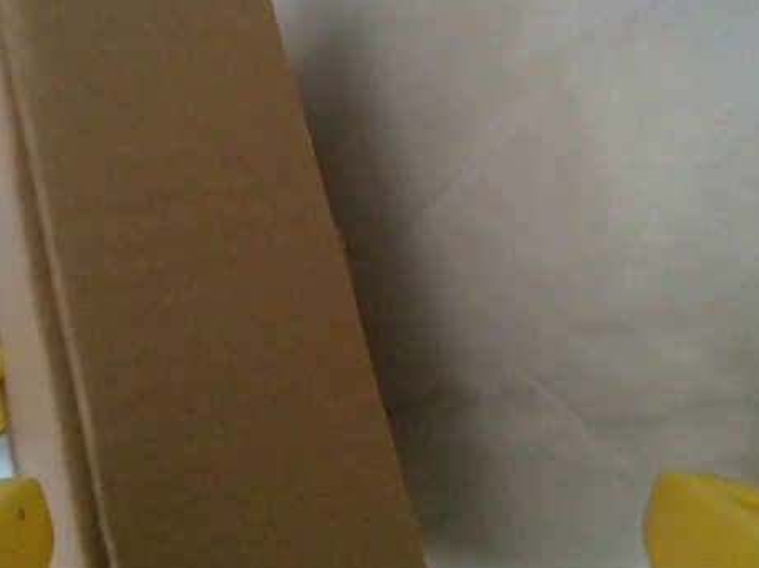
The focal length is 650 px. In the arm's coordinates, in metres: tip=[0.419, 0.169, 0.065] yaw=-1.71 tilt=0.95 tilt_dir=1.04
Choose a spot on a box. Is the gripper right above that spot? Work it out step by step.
Box: pixel (194, 327)
Spot straight below the gripper: (560, 421)
Error right in the image ≈ -0.032 m
Error up in the image ≈ 0.022 m
Image right, in the arm's axes = (cos(yaw), sin(yaw)) = (cos(-1.71), sin(-1.71)) = (-0.139, -0.990)
Image up, in the arm's axes = (-sin(yaw), cos(yaw)) = (0.990, -0.139)
Move = error right · image right + error up · image up = -0.032 · (-0.139, -0.990) + 0.022 · (0.990, -0.139) = (0.026, 0.029) m
Target = tip + move = (0.419, 0.169) + (0.026, 0.029) = (0.445, 0.198) m
Distance to move = √(0.026² + 0.029²) = 0.039 m
Lined up (within 0.02 m)? 0.039 ≥ 0.02, so no
